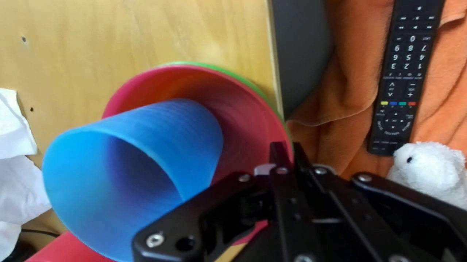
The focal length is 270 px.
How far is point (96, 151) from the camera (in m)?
0.172
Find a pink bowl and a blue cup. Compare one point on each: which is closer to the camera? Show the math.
Pink bowl: pixel (248, 119), depth ~ 20.2 cm
Blue cup: pixel (189, 127), depth ~ 16.9 cm
Comparison: 16.9 < 20.2
Closer to the camera: blue cup
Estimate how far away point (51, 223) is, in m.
0.296
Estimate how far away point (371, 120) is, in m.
0.356
